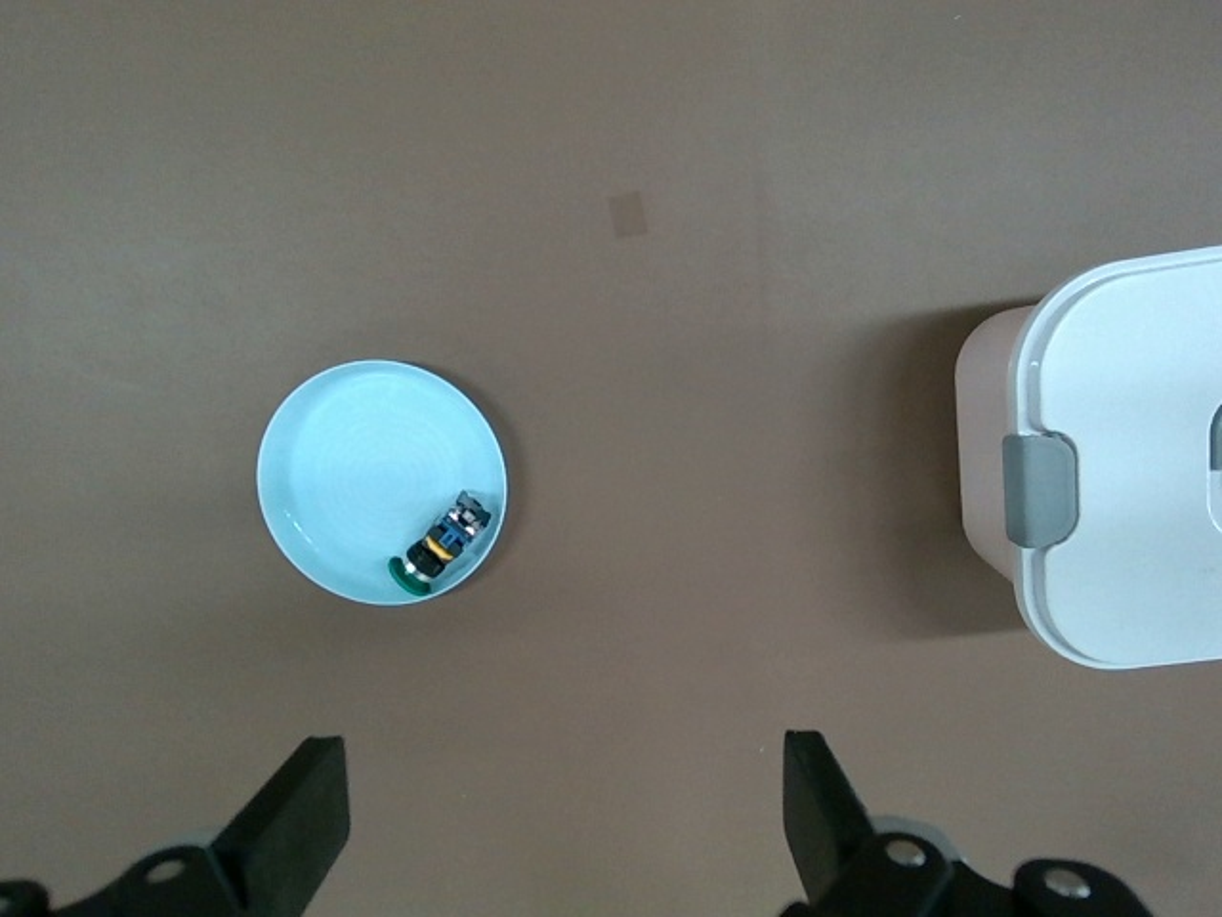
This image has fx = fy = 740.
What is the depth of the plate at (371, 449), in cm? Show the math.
Actual size ≈ 18.6 cm
Edge pixels: (258, 483), (506, 483)
Size in pixels = 506 - 258 = 248 px
Distance from the camera = focal length × actual size / size in pixels = 740 × 18.6 / 248 = 55.5 cm
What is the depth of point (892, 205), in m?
0.53
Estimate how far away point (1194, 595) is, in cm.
41.7
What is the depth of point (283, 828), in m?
0.12
